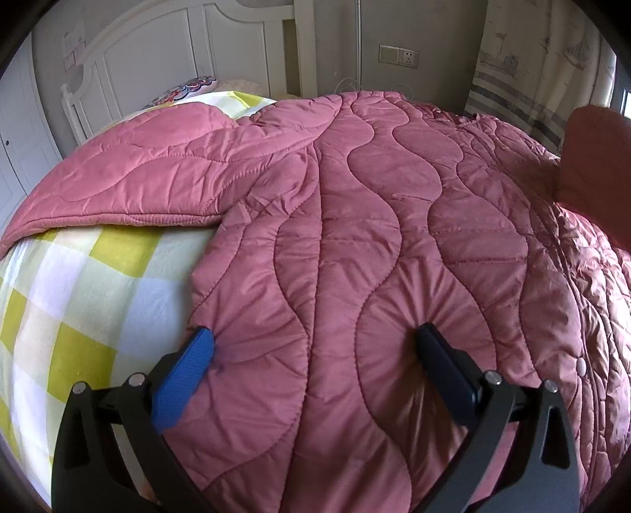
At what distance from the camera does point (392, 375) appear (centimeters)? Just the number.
9.2
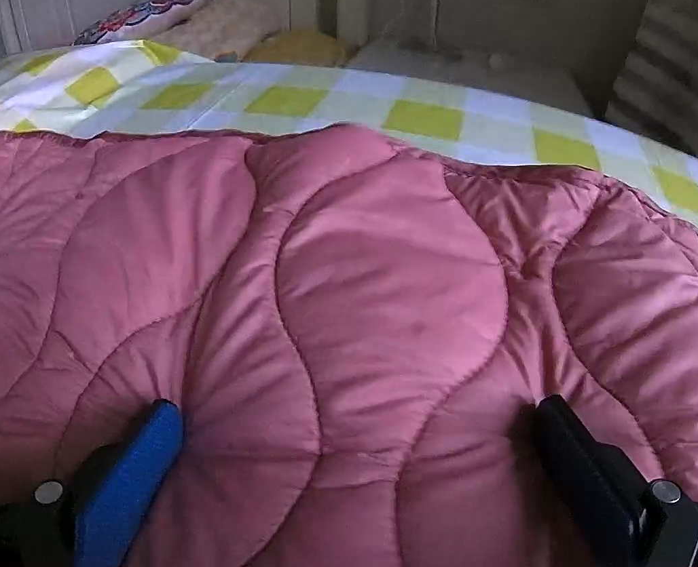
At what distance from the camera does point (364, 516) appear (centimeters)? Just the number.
9.0
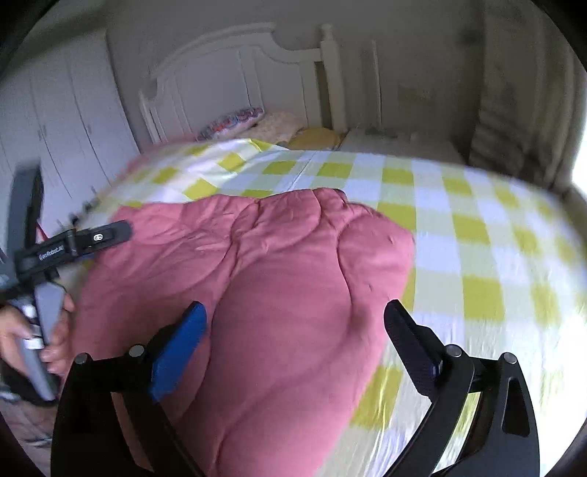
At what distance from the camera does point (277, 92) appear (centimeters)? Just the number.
104.5
